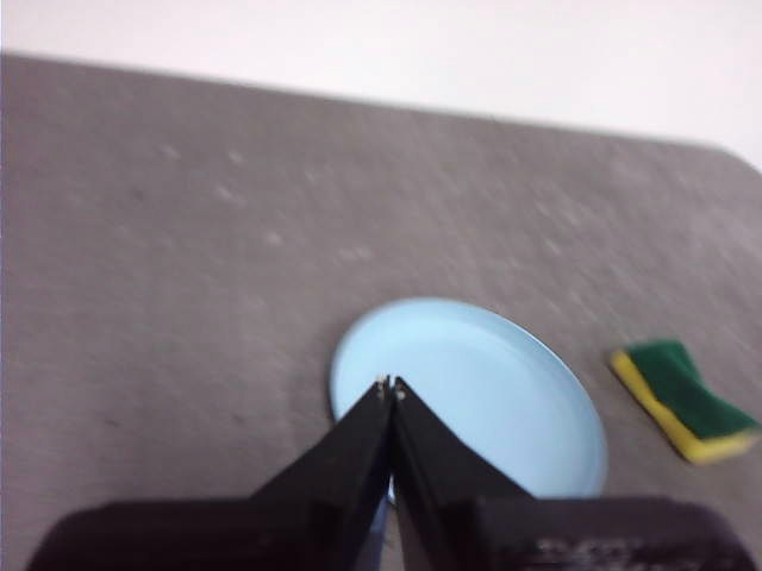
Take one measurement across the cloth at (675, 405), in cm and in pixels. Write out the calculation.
Actual size ≈ 5.1 cm
Endpoints: (657, 424), (701, 380)
Size in pixels = √((701 - 657)² + (424 - 380)²) = 62 px
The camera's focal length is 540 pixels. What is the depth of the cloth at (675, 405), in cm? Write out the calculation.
Distance = focal length × actual size / size in pixels = 540 × 5.1 / 62 = 44.4 cm
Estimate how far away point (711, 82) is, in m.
0.949
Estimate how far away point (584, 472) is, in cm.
37.0
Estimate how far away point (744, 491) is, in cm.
42.6
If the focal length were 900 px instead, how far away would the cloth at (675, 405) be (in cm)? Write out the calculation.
Distance = focal length × actual size / size in pixels = 900 × 5.1 / 62 = 74.0 cm
